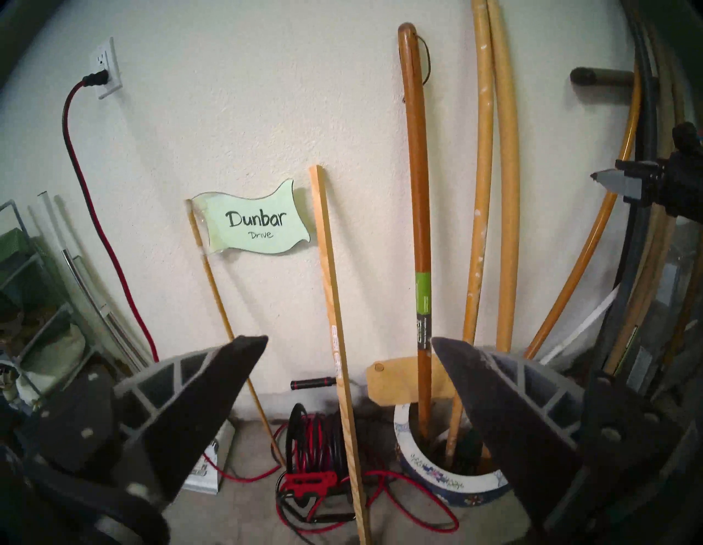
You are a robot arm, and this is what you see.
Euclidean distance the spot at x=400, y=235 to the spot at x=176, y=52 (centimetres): 55.7
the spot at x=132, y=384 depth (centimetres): 6.2
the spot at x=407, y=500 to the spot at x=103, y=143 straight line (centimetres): 113.9
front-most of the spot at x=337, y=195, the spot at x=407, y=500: spot at x=337, y=195
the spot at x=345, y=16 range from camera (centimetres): 36.6
